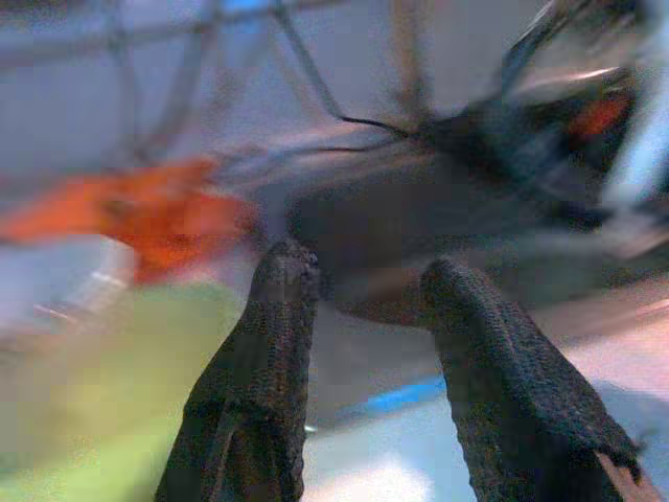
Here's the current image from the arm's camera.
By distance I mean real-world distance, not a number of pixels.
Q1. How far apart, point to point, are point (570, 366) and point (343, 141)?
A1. Around 54.7 cm, point to point.

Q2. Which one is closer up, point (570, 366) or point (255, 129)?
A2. Point (570, 366) is in front.

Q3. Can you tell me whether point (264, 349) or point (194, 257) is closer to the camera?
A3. That's point (264, 349).

